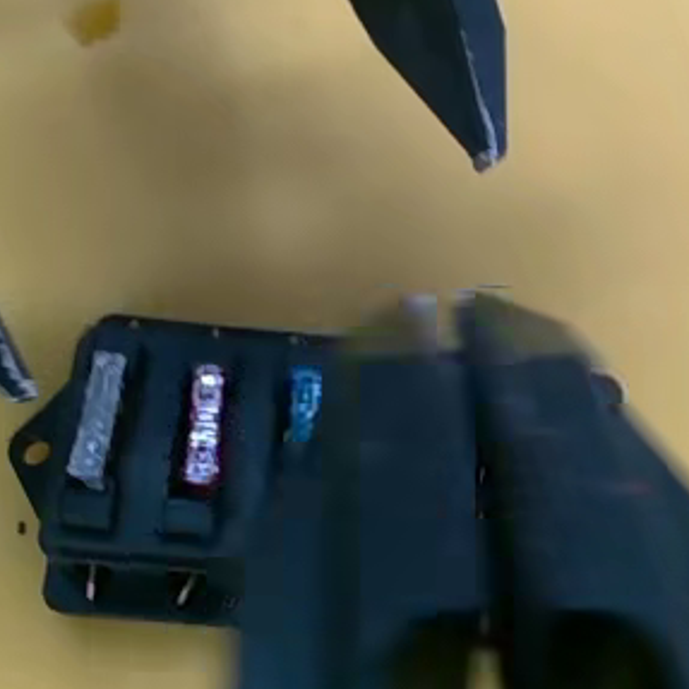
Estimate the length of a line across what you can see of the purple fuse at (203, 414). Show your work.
True size: about 2.0 cm
Endpoints: (199, 490), (207, 366)
Apparent size = sqrt((207 - 199)^2 + (490 - 366)^2) = 124 px
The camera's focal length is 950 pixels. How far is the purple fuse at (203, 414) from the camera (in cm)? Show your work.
Distance = focal length * true size / apparent size = 950 * 2.0 / 124 = 15.3 cm
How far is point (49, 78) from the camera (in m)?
0.19
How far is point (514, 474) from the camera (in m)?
0.07
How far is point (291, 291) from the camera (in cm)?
18.4
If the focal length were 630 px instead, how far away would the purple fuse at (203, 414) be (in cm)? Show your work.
Distance = focal length * true size / apparent size = 630 * 2.0 / 124 = 10.2 cm
